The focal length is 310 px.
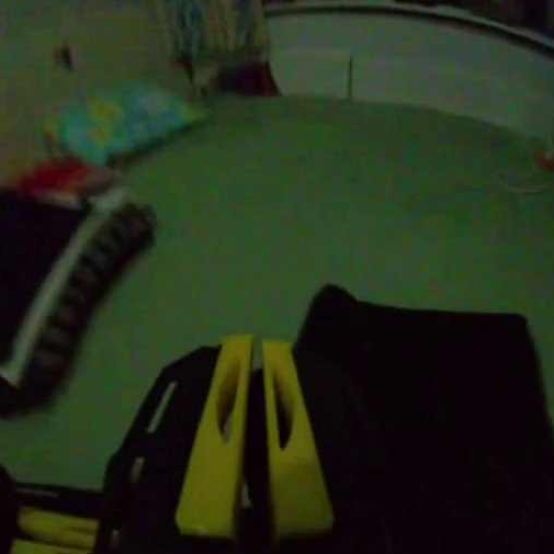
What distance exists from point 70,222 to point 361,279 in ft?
1.827

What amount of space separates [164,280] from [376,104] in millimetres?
1446

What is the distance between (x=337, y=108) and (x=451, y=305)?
127.7 centimetres

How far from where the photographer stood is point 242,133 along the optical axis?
1.189 meters

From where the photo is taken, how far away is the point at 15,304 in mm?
415

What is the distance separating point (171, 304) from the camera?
522 millimetres

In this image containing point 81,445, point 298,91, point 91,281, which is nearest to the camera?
point 81,445

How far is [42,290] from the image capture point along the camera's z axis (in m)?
0.442

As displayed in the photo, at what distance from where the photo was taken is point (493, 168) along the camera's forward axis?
0.867 metres

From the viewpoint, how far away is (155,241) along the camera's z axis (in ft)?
2.216

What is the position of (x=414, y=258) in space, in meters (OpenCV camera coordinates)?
(0.251, -0.043, 0.544)

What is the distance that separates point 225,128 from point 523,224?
1.141 metres

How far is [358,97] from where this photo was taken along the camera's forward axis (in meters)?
1.583

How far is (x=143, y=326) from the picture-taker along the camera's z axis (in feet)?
1.617

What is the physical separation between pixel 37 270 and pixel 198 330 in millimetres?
321

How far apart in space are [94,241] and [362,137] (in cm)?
92.7

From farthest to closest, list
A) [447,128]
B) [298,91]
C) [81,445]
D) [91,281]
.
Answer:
[298,91] → [447,128] → [91,281] → [81,445]

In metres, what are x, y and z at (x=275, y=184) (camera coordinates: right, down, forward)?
(-0.002, -0.242, 0.804)

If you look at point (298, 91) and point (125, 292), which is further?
point (298, 91)

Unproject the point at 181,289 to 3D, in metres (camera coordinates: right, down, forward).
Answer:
(-0.173, 0.017, 0.547)

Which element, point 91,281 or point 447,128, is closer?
point 91,281

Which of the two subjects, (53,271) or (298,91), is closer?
(53,271)

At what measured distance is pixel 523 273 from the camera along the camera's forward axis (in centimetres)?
49.5
